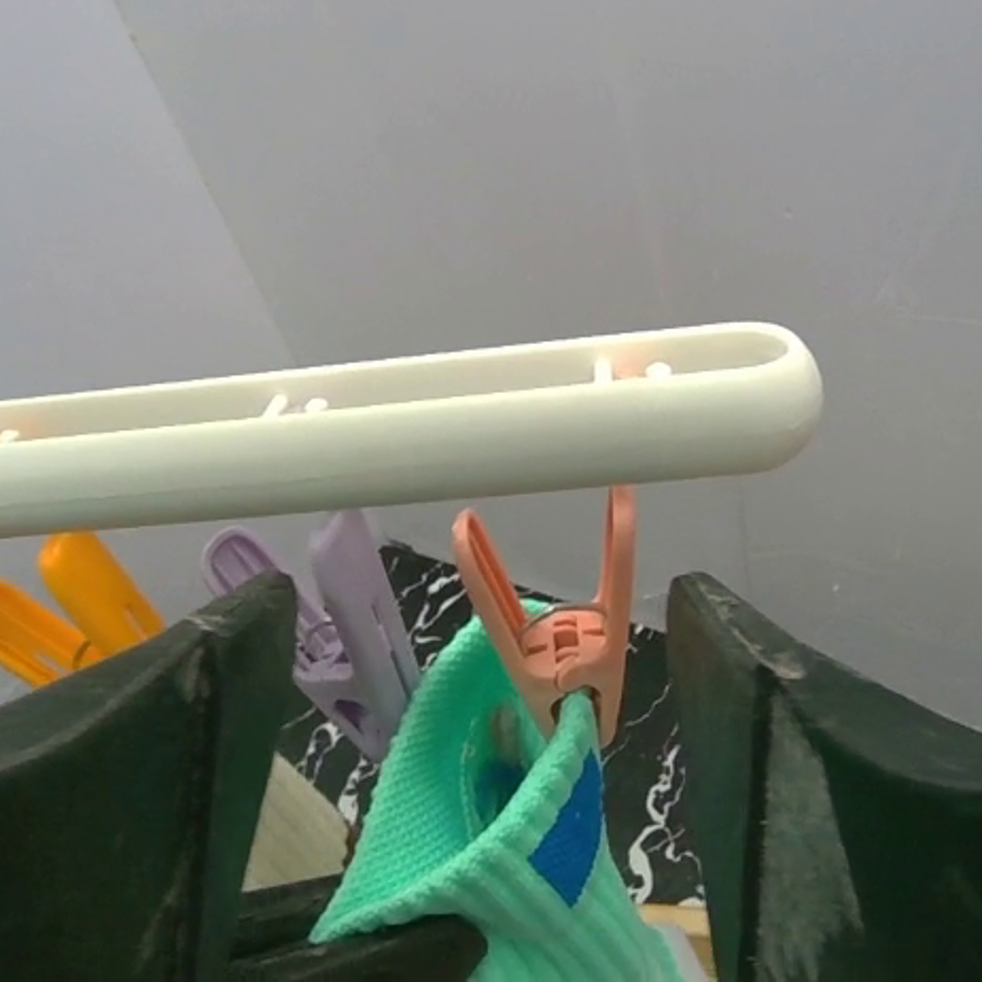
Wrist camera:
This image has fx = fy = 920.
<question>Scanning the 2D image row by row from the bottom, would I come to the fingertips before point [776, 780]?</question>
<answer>no</answer>
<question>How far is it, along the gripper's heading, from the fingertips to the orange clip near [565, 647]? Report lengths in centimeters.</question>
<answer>about 0.7 cm</answer>
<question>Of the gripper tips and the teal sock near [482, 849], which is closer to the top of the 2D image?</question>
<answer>the gripper tips</answer>
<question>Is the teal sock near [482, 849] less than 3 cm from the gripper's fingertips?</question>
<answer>no</answer>
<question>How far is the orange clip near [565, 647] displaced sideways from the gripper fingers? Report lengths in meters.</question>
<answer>right 0.016 m</answer>
